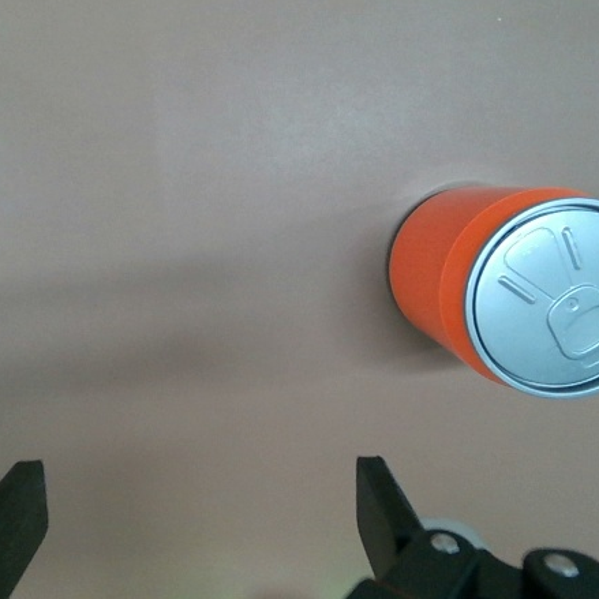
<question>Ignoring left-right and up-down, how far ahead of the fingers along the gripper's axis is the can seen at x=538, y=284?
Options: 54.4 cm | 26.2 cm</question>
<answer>26.2 cm</answer>
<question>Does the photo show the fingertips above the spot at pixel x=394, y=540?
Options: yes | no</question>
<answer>yes</answer>
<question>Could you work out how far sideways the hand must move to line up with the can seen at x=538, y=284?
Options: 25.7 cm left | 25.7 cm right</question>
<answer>25.7 cm right</answer>
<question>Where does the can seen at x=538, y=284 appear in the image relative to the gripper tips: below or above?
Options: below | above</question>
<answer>above</answer>
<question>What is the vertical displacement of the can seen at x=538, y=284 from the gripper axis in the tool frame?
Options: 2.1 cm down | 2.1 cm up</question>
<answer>2.1 cm up</answer>
